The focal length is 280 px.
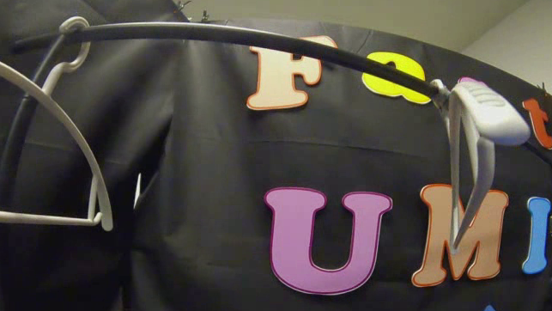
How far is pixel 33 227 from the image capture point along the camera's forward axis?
0.29m

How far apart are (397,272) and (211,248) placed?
18.31 inches

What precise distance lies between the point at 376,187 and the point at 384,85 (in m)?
0.37

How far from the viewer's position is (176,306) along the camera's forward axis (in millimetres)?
526

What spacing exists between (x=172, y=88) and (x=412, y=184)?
0.73m

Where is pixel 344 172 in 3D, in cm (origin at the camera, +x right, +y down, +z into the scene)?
(17.1, 4.3, 67.0)

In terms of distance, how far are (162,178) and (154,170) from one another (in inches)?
1.32

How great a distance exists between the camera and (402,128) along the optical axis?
2.348 feet

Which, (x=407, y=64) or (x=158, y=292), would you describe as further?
(x=407, y=64)

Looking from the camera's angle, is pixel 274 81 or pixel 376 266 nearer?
pixel 376 266

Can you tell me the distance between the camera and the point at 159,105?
0.68m

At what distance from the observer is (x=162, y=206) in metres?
0.62

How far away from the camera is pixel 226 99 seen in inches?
29.84

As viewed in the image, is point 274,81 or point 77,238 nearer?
point 77,238

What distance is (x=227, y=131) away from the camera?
2.345ft

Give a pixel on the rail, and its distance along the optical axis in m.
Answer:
[236, 36], 0.203 m

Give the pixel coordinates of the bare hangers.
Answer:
(3,143)

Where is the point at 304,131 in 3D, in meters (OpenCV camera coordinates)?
(0.073, -0.072, 0.714)

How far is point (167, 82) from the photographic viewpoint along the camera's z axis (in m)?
0.73
